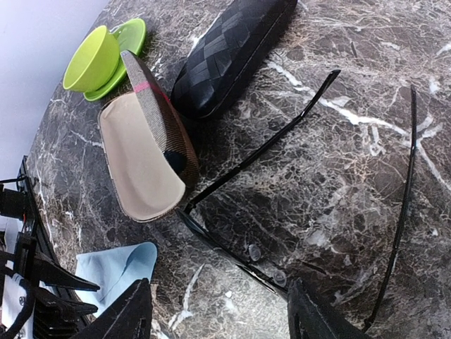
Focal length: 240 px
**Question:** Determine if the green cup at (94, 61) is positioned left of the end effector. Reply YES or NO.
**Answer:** YES

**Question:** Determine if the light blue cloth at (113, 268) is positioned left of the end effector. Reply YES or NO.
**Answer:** YES

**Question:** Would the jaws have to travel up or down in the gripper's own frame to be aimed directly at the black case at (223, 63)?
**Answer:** up

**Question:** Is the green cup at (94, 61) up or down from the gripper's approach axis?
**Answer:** up

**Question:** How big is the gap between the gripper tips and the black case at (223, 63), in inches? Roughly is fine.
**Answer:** 6

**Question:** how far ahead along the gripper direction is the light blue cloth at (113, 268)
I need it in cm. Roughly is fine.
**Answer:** 10

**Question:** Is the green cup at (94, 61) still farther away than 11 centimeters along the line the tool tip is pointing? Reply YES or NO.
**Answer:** YES

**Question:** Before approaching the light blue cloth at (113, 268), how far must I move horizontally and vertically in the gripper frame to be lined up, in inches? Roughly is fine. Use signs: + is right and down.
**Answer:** [-4, 4]

